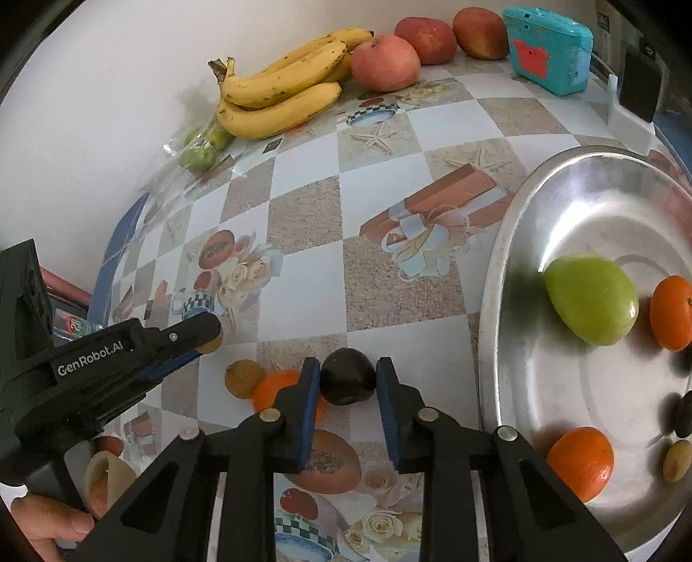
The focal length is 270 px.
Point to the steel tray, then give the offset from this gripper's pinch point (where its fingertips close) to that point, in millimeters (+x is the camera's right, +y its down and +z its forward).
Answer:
(498, 277), offset (61, -45, -35)

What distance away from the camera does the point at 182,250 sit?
0.856 feet

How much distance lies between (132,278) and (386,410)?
1.347 feet

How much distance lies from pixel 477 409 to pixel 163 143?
0.611 meters

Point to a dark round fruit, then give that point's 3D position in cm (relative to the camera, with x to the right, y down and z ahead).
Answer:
(346, 383), at (0.1, 3.9, 11.7)

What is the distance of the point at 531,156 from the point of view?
13.1cm

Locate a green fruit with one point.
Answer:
(591, 298)

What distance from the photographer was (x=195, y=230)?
26.1 cm

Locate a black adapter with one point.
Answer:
[645,82]

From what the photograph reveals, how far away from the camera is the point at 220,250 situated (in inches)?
8.86

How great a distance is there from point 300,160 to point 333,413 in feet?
0.687

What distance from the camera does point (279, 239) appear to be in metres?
0.196

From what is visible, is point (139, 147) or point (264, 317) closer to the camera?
point (264, 317)

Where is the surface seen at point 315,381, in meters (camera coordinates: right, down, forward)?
(-0.012, 0.035, 0.105)

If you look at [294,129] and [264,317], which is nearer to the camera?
[264,317]

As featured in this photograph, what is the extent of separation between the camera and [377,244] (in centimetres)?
15.9

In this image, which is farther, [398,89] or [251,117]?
[251,117]

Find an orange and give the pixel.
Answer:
(273, 389)

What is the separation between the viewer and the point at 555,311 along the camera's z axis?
103mm

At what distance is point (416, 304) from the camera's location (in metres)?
0.138

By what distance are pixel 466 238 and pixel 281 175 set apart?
172 mm

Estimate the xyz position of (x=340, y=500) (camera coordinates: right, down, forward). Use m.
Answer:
(-0.002, 0.113, 0.116)

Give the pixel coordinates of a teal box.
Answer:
(547,50)
